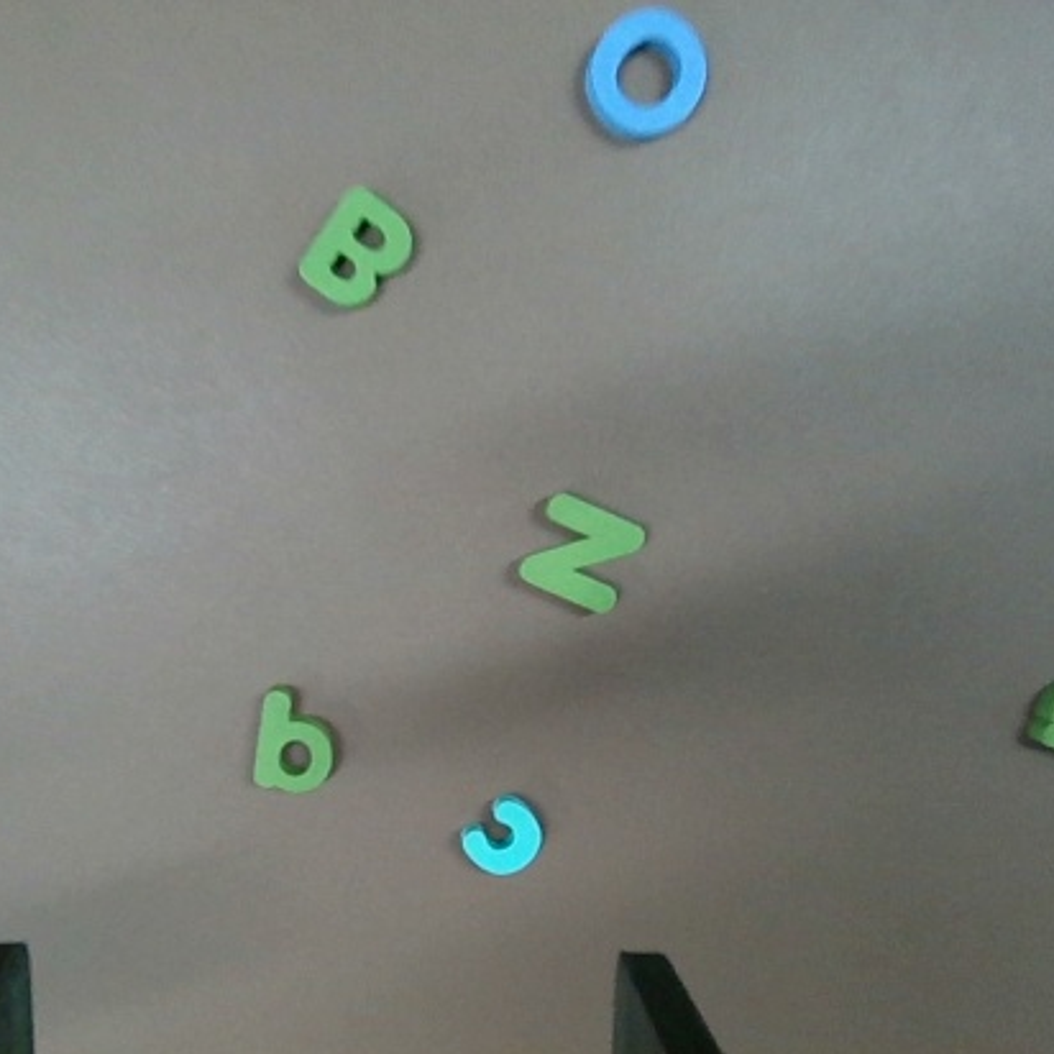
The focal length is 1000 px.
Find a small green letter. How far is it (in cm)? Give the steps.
Position in the image: (341, 267)
Edge pixels: (326, 295), (392, 207)
Size in the image = √((392 − 326)² + (295 − 207)²) = 110 px
Actual size ≈ 3.2 cm
Distance from the camera = focal length × actual size / size in the image = 1000 × 3.2 / 110 = 29.1 cm
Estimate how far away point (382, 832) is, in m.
0.332
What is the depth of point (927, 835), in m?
0.333
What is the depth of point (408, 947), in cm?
34.0
